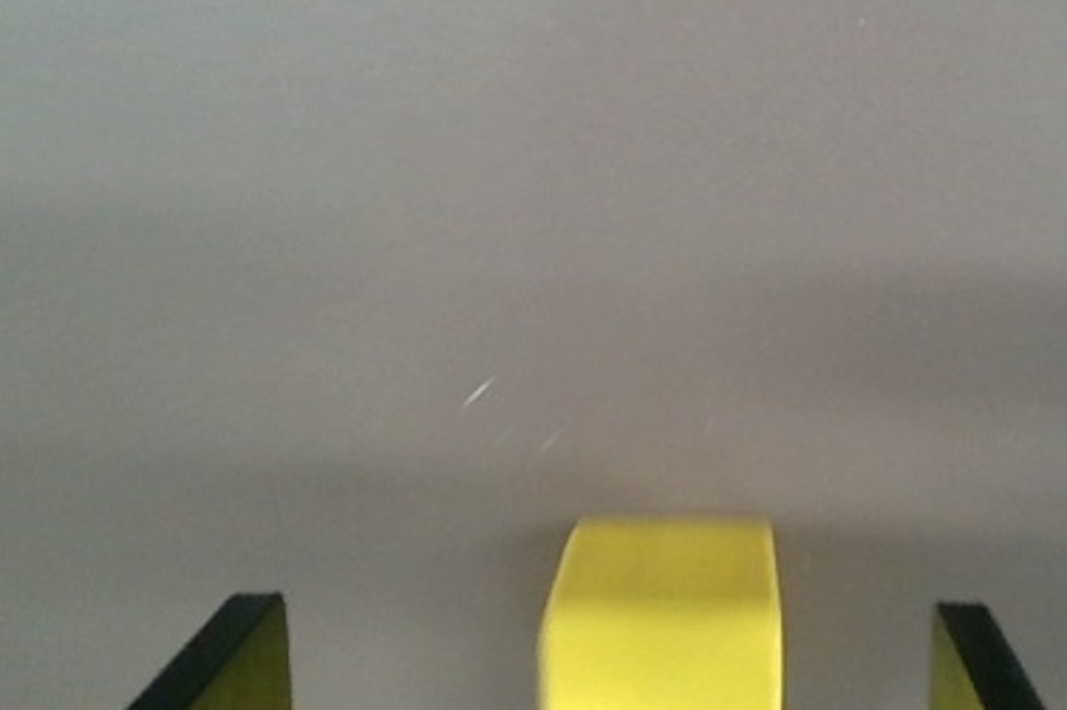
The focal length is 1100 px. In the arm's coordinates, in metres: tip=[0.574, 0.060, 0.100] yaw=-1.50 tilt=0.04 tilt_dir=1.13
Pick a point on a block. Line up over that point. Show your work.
Block: at (663, 637)
Spot straight below the gripper: (658, 436)
Error right in the picture ≈ 0.003 m
Error up in the picture ≈ -0.028 m
Picture right, in the arm's axes = (cos(yaw), sin(yaw)) = (cos(-1.50), sin(-1.50)) = (0.071, -0.997)
Picture up, in the arm's axes = (-sin(yaw), cos(yaw)) = (0.997, 0.071)
Move = error right × picture right + error up × picture up = 0.003 × (0.071, -0.997) + (-0.028) × (0.997, 0.071) = (-0.028, -0.005) m
Goal = tip + move = (0.574, 0.060) + (-0.028, -0.005) = (0.546, 0.055) m
Length of the move = √((-0.028)² + (-0.005)²) = 0.028 m
Lined up already (within 0.02 m)? 0.028 ≥ 0.02, so no
